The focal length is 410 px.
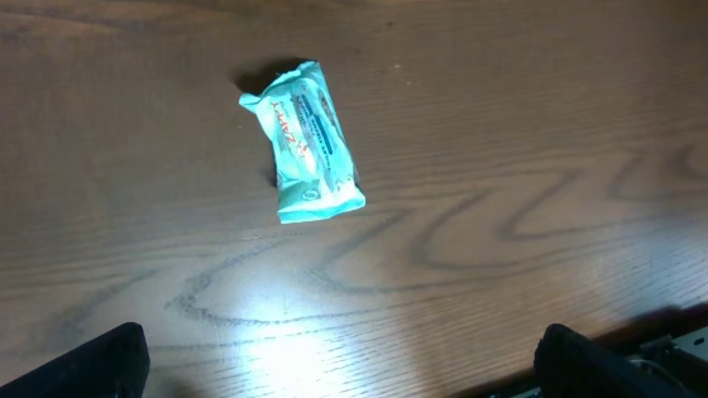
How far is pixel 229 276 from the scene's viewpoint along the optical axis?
33.9 centimetres

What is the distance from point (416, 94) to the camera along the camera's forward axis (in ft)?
1.218

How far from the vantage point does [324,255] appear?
361mm

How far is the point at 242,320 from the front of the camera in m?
0.346

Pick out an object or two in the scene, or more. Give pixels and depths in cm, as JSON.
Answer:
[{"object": "table", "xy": [263, 340], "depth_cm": 35.3}]

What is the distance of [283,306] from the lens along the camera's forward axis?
0.355 m

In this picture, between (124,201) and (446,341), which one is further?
(446,341)

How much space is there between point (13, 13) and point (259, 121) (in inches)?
7.21

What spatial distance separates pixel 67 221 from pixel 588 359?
1.120 feet

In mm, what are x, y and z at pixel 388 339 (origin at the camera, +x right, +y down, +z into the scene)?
(33, 133, 389)

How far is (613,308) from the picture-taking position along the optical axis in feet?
1.535

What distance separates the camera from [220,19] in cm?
31.7

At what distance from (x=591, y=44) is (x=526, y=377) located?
0.352 metres

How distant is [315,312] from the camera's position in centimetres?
36.5

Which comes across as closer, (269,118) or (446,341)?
(269,118)

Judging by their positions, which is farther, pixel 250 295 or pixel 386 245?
pixel 386 245

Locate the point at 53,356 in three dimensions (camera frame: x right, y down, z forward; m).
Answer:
(-0.232, 0.122, 0.305)

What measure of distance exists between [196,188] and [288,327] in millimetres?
144
